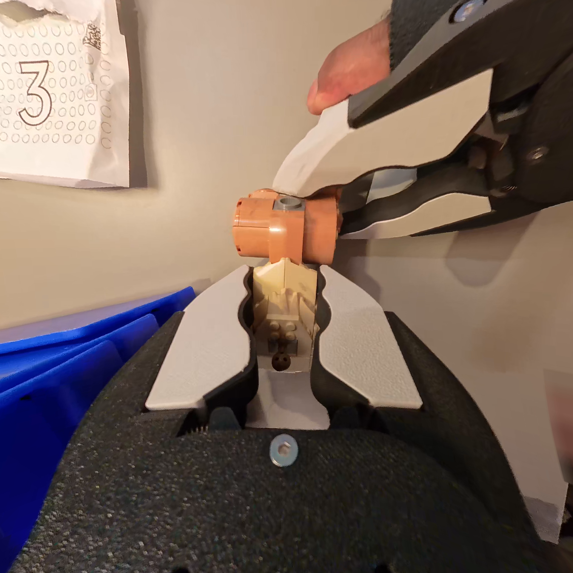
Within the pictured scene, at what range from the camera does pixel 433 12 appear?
7.2cm

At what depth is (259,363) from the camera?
131 millimetres

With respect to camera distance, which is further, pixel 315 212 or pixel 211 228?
pixel 211 228

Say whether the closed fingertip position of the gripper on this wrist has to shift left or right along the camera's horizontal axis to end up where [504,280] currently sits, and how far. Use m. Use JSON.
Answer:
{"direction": "right", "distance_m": 0.168}

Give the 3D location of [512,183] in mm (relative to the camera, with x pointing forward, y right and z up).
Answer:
(102, 96, 44)

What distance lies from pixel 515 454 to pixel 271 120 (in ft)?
1.205

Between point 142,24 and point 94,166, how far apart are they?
96 mm

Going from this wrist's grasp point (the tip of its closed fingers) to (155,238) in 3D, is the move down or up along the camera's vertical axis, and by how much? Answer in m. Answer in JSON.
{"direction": "up", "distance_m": 0.029}

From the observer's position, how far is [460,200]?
0.113 m

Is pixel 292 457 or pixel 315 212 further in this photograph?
pixel 315 212

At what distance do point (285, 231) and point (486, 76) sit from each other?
0.260ft

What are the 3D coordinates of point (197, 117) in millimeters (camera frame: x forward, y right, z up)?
(167, -62, 117)

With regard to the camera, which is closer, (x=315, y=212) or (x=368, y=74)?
(x=368, y=74)

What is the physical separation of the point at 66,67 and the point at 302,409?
31.3cm

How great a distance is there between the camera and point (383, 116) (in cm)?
8.1

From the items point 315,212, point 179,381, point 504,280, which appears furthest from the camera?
point 504,280

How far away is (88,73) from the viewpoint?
14.5 centimetres

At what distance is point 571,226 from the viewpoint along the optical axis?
170 mm

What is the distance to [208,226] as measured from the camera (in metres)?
0.189

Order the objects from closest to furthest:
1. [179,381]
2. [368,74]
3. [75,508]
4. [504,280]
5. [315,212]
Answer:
1. [75,508]
2. [179,381]
3. [368,74]
4. [315,212]
5. [504,280]

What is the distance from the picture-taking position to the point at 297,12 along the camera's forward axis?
0.146 meters

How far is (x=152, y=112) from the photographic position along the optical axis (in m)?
0.168

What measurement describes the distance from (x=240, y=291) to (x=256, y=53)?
0.523ft

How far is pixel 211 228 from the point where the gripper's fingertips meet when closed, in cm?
8.2

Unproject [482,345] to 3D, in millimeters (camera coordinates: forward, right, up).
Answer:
(202, 164, -49)

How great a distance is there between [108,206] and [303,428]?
26.4 centimetres

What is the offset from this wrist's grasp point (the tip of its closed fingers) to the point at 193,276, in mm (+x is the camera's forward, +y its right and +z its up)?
(58, -78, -1)
